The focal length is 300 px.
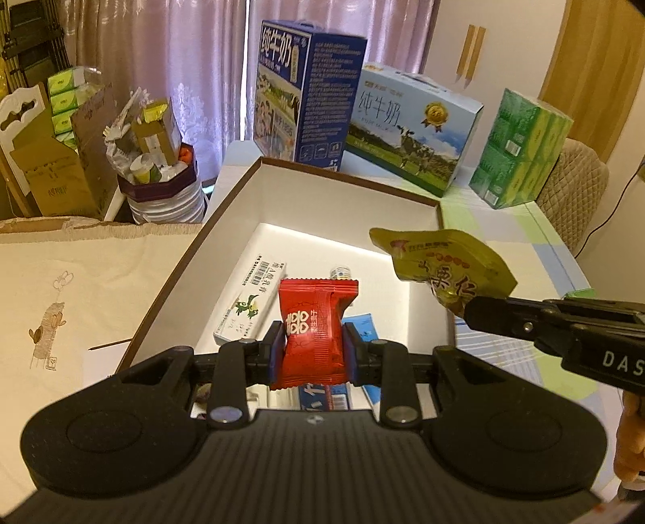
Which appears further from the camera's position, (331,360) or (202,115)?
(202,115)

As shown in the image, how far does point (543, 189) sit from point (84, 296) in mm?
1319

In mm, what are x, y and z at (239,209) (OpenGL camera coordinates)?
(-92, 56, -356)

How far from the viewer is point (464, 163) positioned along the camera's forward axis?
72.2cm

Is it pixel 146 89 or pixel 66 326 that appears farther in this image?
pixel 146 89

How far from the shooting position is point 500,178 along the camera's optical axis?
55.2 centimetres

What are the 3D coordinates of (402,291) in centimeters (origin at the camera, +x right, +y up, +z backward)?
(12.2, -4.9, -40.5)

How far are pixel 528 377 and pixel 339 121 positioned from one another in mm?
484

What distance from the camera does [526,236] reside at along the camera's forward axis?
1.797ft

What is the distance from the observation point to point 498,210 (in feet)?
1.96

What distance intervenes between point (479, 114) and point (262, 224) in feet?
1.50

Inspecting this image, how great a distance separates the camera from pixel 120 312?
1.981ft

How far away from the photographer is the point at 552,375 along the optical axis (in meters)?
0.33

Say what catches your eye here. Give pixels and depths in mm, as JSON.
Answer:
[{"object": "box", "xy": [225, 225], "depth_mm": 324}, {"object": "red candy", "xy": [314, 323], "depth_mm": 146}]

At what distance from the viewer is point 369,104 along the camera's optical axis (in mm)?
555

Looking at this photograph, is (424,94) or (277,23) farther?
(424,94)

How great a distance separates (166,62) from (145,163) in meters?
0.71

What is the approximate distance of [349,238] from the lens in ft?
1.45
